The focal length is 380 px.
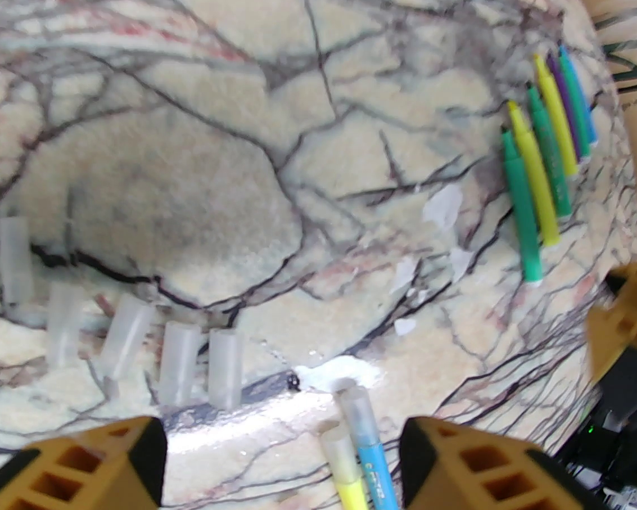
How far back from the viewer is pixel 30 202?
0.12 meters

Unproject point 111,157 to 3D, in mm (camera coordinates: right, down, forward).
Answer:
(-89, -43, 140)

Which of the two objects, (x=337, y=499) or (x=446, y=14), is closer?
(x=337, y=499)

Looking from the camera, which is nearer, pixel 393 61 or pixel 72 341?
pixel 72 341

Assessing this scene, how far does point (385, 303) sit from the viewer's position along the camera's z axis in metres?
0.20

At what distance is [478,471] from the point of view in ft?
0.23

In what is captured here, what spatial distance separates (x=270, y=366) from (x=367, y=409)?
0.199 feet

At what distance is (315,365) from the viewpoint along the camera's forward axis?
18.6cm

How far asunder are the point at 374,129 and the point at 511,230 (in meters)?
0.14

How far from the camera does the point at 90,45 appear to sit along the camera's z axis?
12.9 centimetres

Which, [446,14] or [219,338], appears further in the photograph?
[446,14]

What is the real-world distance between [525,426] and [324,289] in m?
0.27

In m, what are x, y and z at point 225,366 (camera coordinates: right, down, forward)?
(-0.041, 0.050, 0.158)

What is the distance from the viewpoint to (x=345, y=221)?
189 millimetres

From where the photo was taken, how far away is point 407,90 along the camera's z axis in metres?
0.20

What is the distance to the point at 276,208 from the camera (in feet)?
0.57

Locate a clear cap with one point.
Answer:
(356,408)

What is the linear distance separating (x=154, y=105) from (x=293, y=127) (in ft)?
0.22
